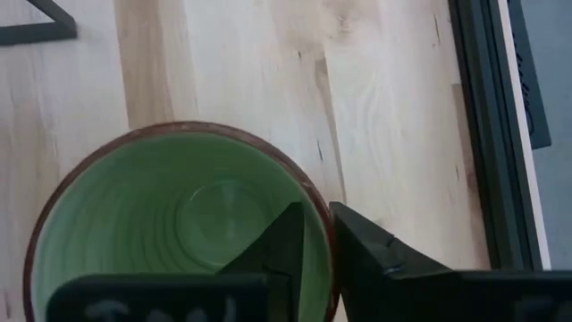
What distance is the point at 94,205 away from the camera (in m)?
0.102

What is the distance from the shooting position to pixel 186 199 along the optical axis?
0.145 meters

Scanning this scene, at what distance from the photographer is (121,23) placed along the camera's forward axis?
7.24 inches

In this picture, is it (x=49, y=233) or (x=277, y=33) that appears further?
(x=277, y=33)

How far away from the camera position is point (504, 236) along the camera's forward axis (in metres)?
0.192

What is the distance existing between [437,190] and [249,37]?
0.165 meters

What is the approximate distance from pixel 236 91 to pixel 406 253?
0.153m

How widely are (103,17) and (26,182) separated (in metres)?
0.113

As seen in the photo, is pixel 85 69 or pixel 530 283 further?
pixel 85 69

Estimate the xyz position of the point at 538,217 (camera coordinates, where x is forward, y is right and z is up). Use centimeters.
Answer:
(19.6, 17.2, -3.8)

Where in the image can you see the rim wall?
(325, 211)

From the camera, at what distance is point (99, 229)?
4.13 inches

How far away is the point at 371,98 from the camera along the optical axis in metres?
0.198

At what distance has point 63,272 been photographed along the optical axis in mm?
93

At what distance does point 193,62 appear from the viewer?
0.187m

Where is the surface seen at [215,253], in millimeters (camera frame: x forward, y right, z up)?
(154, -38, -48)

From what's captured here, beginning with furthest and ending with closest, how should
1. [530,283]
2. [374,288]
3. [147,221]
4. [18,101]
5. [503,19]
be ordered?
1. [503,19]
2. [18,101]
3. [147,221]
4. [374,288]
5. [530,283]

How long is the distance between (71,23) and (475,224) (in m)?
0.296
